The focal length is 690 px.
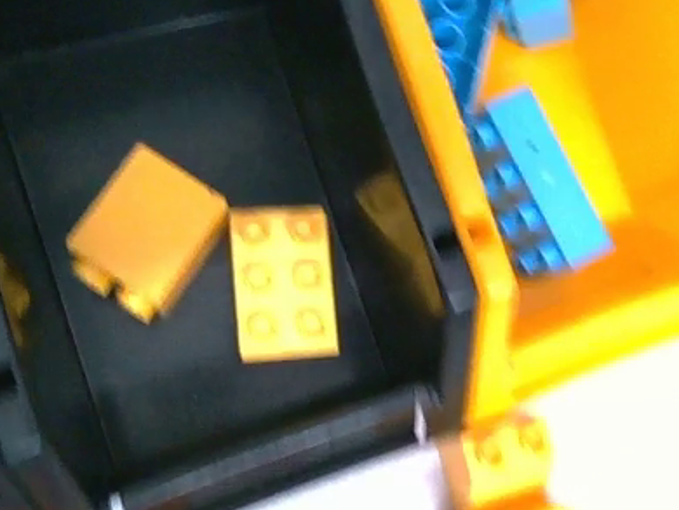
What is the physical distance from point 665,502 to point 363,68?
20.6cm

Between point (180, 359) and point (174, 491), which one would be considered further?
point (180, 359)

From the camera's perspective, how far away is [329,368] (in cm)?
24.2

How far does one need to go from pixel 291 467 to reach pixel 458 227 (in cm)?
8.6

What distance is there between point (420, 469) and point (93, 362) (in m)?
0.12

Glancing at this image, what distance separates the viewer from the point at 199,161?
0.813ft

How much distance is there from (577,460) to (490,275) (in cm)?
12.0

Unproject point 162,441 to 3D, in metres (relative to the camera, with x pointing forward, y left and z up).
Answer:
(0.227, 0.059, -0.062)

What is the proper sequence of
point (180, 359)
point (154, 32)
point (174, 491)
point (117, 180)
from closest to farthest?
point (174, 491) → point (117, 180) → point (180, 359) → point (154, 32)

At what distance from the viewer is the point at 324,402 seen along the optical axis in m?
0.24

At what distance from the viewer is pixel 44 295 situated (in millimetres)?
215

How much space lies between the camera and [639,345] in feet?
0.76

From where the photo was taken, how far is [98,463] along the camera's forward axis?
20.2 cm

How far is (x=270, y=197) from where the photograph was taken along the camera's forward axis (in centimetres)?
25.0

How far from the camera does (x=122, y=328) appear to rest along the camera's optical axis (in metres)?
0.23

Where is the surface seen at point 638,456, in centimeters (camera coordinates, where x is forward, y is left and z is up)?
(26.1, -11.9, -8.0)

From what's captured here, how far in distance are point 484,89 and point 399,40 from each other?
0.318ft

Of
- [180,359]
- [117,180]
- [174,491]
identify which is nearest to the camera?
[174,491]

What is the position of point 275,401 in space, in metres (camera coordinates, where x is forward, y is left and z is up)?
(0.237, 0.022, -0.051)

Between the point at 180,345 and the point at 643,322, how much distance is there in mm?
158

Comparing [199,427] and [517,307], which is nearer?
[199,427]

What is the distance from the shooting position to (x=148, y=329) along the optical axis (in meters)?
0.23

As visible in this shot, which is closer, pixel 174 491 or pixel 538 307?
pixel 174 491
